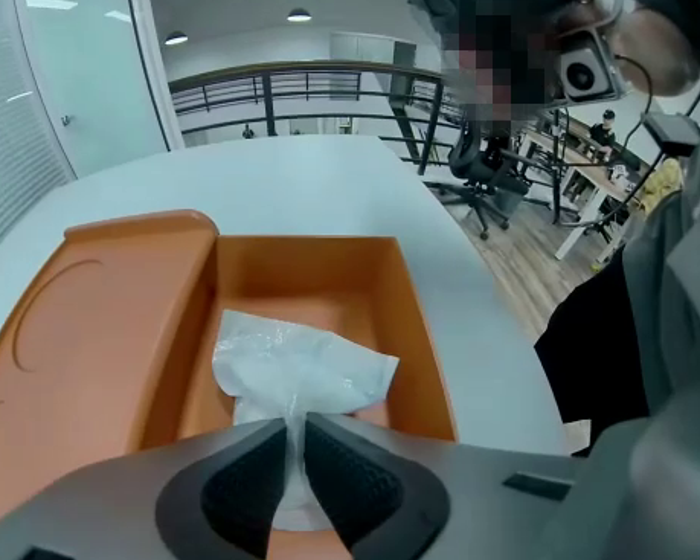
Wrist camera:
open orange box (x, y) ... (x=319, y=276)
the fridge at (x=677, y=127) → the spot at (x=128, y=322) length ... Fridge not found.
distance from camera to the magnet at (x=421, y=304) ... Magnet not visible.
